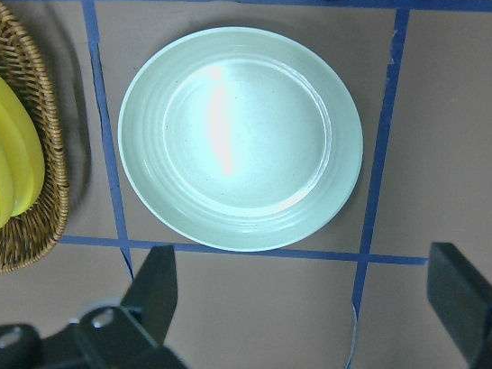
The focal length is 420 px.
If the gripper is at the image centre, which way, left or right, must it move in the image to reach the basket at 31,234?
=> Left
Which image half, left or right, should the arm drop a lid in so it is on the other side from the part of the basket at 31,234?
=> Right
